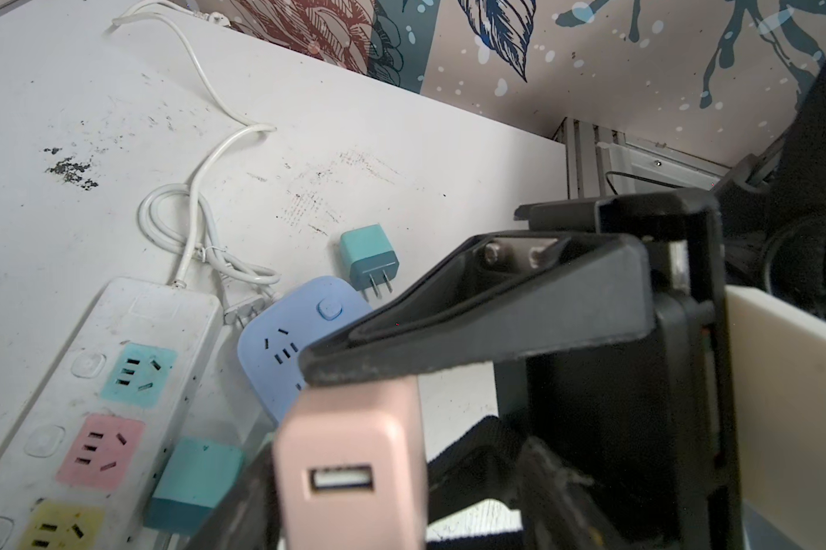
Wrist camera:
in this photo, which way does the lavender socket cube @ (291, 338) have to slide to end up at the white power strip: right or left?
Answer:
left
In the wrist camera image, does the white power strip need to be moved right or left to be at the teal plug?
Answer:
right
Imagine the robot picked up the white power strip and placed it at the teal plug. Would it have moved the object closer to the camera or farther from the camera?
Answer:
farther
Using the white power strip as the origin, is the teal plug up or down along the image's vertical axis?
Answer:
up
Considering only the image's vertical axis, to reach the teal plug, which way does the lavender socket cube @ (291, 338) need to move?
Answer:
up
